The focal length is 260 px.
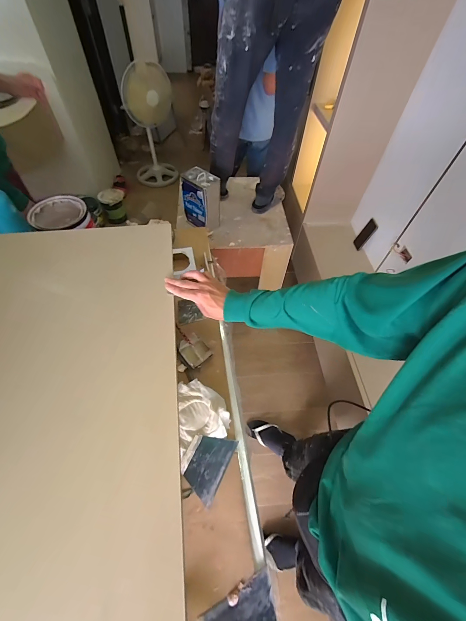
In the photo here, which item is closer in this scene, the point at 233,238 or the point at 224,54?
the point at 224,54

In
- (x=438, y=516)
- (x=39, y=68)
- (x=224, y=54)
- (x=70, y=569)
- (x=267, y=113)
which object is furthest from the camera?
(x=39, y=68)

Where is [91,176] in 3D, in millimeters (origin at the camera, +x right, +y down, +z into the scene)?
(-1165, -1102, 2174)

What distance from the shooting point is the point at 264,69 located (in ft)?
3.796

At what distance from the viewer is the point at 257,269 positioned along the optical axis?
1407 millimetres

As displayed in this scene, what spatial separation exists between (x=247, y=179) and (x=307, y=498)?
1.531 meters

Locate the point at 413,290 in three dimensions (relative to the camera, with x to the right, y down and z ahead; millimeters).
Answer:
(224, -25, 328)

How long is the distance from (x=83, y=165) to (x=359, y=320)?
7.976 ft

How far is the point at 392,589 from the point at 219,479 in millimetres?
362

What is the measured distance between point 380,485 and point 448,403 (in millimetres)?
173

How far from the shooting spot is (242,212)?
1.393 m

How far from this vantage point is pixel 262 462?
1.268 meters

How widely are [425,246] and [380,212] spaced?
1.096 ft

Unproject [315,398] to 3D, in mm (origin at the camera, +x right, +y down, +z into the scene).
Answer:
(461, 495, 1477)

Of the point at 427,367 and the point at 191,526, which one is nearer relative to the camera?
the point at 427,367

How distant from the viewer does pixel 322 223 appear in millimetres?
1584

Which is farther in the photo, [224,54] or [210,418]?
[224,54]

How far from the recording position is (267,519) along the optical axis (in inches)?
44.95

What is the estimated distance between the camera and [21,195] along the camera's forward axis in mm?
1089

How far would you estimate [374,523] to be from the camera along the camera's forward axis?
349 millimetres

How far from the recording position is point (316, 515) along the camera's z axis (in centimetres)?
49.7

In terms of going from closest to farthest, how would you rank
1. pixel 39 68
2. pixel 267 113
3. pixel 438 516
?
1. pixel 438 516
2. pixel 267 113
3. pixel 39 68

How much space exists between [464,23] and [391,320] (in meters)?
0.912
